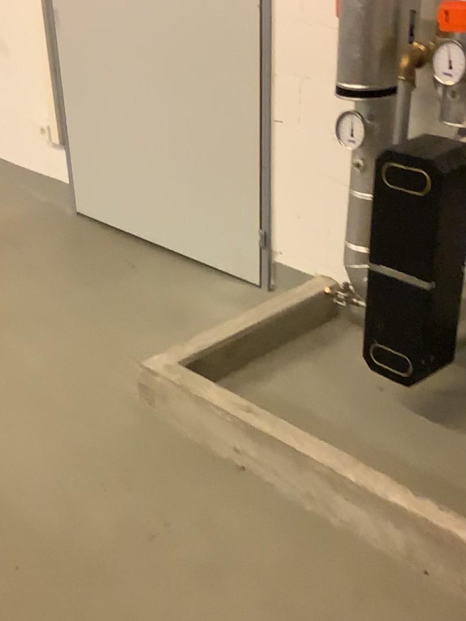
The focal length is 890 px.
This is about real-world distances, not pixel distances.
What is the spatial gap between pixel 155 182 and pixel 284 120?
0.77m

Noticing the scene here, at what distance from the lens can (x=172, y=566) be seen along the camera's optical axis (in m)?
1.97

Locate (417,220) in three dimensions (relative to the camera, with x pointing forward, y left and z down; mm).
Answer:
(2114, -431, -209)

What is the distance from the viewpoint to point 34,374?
2715 millimetres

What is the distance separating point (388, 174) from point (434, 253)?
0.22 metres

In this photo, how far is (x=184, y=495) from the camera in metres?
2.20

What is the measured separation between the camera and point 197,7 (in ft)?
9.80

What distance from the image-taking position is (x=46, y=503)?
217 centimetres

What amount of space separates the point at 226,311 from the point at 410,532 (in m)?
1.25

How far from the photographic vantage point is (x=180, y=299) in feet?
10.3

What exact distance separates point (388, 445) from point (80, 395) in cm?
91

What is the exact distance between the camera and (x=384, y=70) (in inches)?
89.9

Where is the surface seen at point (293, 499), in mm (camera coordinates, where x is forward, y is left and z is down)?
(2152, -146, 459)

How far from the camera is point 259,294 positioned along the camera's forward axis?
10.3 ft

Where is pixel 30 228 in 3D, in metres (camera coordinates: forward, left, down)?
(3.80, 0.87, -0.35)

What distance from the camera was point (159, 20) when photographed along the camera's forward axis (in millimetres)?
3149
